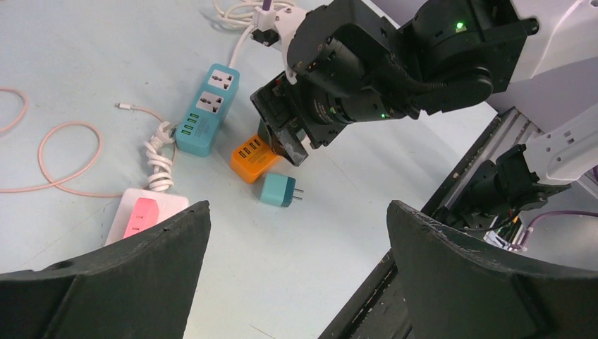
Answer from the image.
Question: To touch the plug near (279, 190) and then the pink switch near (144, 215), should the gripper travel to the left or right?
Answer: left

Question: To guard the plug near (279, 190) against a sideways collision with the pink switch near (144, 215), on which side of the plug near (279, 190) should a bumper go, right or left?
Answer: left

